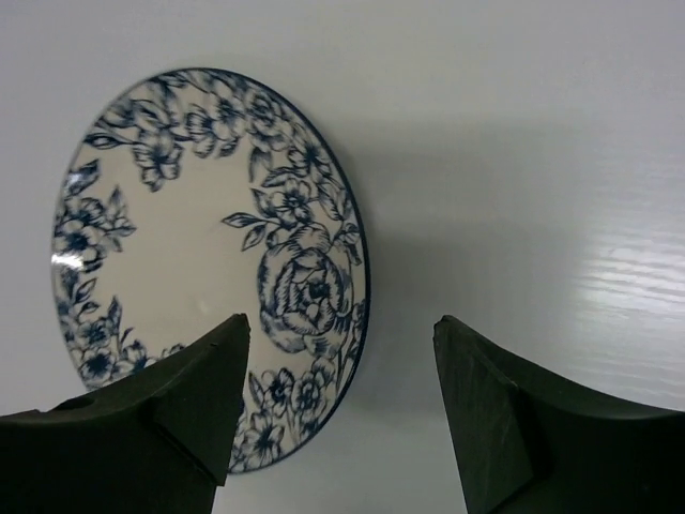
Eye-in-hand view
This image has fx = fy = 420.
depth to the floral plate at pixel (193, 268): 0.245 m
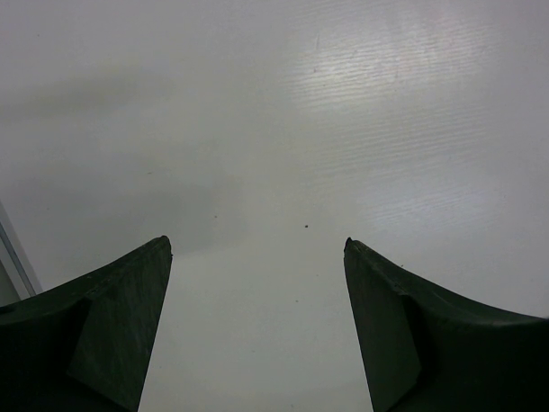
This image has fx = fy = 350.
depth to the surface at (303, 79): 0.283 m
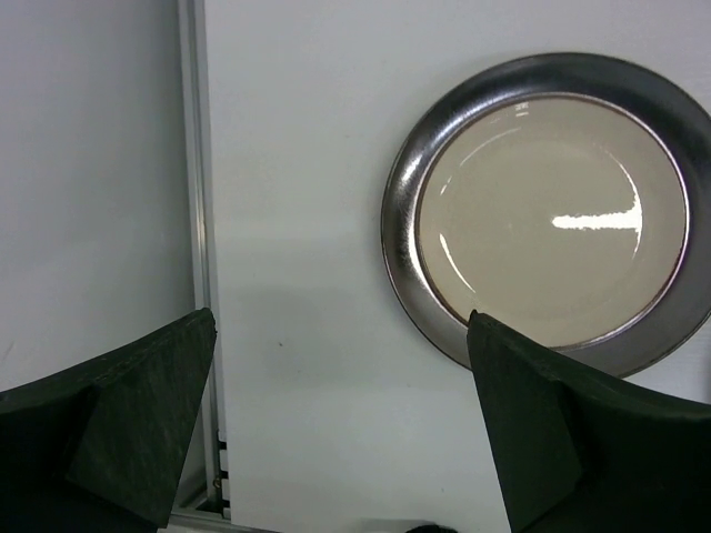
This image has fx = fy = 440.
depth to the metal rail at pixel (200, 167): 0.397 m
